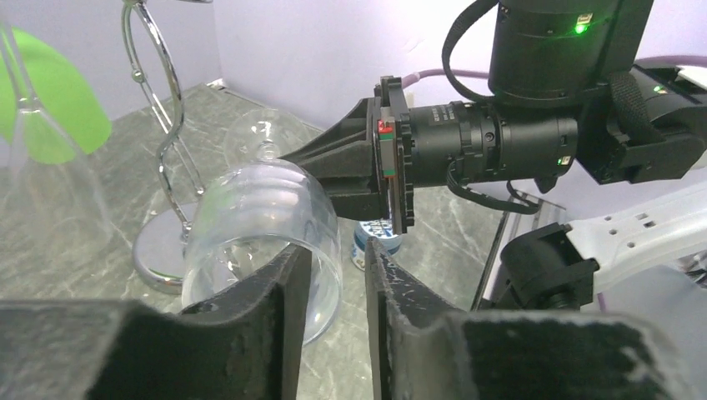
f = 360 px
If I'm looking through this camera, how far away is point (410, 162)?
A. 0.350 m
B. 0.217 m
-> B. 0.217 m
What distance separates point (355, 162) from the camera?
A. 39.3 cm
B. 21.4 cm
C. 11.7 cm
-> B. 21.4 cm
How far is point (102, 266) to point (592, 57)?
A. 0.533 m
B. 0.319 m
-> A. 0.533 m
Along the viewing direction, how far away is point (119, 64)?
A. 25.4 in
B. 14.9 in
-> A. 25.4 in
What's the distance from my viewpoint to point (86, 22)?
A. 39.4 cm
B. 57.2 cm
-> B. 57.2 cm
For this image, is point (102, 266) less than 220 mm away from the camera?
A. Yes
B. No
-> B. No
